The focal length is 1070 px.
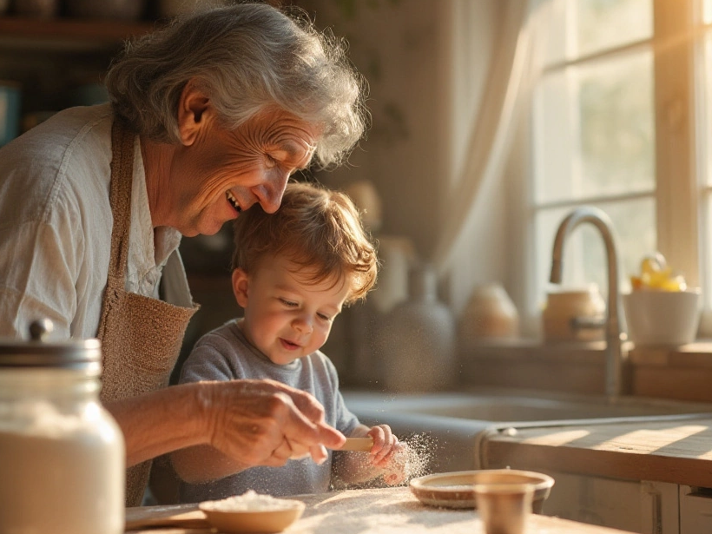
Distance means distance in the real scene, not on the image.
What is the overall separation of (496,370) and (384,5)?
4.26 feet

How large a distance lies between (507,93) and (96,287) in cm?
184

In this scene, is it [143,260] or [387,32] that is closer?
[143,260]

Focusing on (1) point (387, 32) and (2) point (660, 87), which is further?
(1) point (387, 32)

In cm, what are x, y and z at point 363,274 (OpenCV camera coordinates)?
(1, 1, 183)

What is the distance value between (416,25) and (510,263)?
2.68 feet

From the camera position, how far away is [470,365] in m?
3.07

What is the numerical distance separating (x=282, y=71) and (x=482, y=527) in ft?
2.65

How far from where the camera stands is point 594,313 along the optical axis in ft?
9.13

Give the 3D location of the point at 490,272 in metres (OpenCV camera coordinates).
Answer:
(0.42, 0.02, 3.32)

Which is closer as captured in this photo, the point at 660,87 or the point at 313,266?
the point at 313,266

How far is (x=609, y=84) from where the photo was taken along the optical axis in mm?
3008

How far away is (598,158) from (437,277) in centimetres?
60

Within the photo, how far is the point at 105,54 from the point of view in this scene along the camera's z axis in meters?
3.44

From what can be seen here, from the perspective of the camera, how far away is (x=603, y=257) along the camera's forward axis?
3013 millimetres

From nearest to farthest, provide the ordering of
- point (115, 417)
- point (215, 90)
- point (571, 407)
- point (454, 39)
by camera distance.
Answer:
1. point (115, 417)
2. point (215, 90)
3. point (571, 407)
4. point (454, 39)

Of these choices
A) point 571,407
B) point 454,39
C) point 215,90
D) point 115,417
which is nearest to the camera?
point 115,417

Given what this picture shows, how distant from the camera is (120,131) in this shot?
1633mm

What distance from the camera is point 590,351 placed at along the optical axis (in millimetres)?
2619

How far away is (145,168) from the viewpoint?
1674 mm

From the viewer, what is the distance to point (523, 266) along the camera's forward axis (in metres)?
3.27

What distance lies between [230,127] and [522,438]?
2.49 ft

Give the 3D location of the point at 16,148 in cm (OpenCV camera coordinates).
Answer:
(-46, -16, 143)
